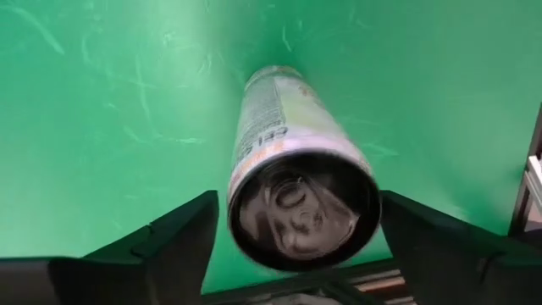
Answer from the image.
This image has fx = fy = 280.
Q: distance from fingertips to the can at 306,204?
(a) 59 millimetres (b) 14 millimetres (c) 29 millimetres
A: b
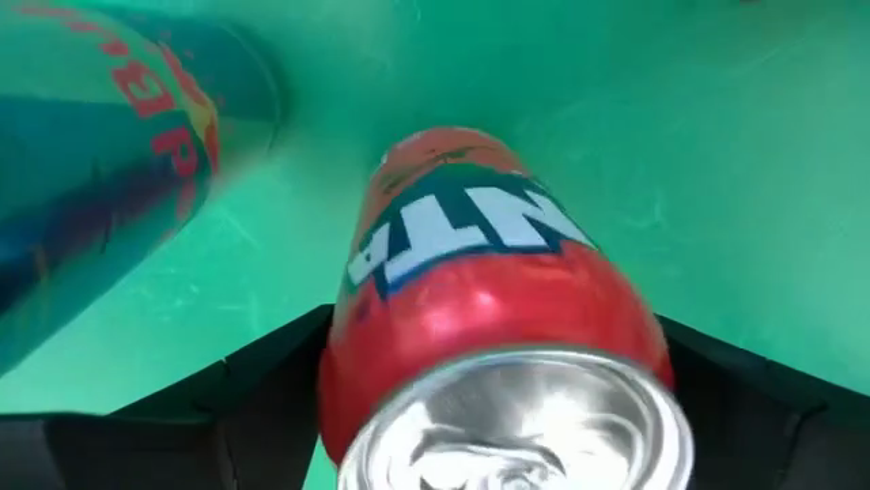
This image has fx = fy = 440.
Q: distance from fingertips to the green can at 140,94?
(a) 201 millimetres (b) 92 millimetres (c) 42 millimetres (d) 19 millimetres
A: b
